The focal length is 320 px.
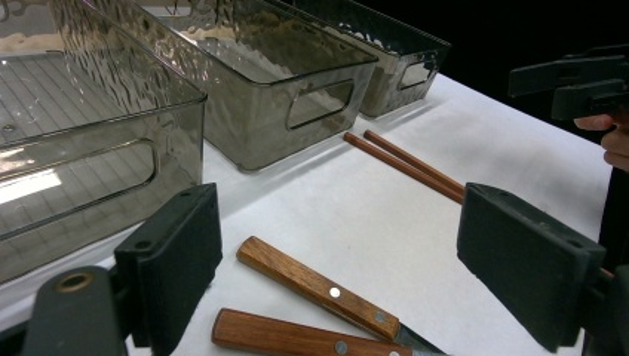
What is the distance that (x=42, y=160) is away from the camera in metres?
0.132

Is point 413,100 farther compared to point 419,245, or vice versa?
point 413,100

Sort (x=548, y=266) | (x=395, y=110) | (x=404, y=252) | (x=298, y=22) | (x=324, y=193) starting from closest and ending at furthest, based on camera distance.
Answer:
(x=548, y=266) → (x=404, y=252) → (x=324, y=193) → (x=298, y=22) → (x=395, y=110)

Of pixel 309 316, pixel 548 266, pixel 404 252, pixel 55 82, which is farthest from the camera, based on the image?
pixel 55 82

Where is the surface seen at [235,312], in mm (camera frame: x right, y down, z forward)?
(-39, 66, 158)

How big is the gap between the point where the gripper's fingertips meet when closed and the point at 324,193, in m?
0.143

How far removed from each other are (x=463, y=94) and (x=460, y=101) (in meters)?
0.036

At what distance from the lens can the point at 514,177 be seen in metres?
0.348

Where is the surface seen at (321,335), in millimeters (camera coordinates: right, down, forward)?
(3, 77, 158)

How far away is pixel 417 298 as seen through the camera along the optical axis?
0.658 feet

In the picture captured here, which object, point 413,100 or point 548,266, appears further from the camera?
point 413,100

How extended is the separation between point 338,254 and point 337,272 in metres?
0.014

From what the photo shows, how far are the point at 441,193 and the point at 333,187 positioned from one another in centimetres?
10.5

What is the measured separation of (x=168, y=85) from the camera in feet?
0.674

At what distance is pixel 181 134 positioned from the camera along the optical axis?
179 millimetres

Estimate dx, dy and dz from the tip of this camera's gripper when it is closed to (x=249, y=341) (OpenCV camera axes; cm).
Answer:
(-4.0, 6.9, 3.7)

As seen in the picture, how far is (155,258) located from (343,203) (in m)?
0.198

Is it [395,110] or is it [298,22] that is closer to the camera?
[298,22]

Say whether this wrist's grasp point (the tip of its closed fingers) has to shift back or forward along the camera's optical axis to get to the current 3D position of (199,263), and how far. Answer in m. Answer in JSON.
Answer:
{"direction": "back", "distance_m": 0.032}

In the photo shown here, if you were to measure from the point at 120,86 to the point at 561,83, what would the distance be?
1.256 ft

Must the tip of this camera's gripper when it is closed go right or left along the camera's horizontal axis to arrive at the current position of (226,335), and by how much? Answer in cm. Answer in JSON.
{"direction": "left", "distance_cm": 5.1}

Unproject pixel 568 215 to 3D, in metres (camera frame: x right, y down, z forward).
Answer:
(0.251, 0.037, 0.315)

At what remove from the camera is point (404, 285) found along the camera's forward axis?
0.206 meters

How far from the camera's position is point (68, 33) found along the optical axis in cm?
29.8

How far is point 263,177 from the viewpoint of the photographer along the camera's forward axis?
254mm

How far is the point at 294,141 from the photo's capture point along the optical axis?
272 mm

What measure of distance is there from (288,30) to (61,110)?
0.766ft
